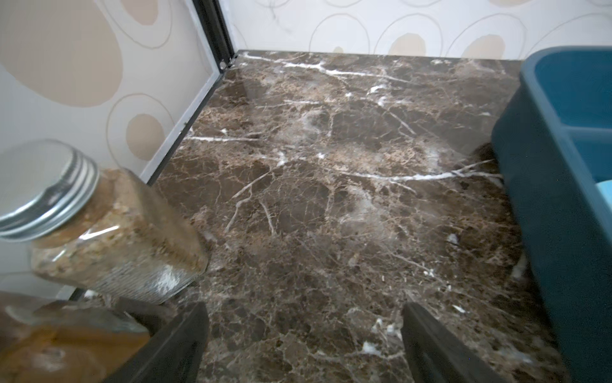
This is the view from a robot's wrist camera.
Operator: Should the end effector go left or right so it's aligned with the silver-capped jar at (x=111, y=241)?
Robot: Left.
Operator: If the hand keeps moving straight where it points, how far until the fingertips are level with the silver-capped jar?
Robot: Approximately 0.8 inches.
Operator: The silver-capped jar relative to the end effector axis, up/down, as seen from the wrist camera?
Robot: Up: 0.8 inches.
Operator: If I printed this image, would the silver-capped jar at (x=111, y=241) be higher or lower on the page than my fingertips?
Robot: Higher.
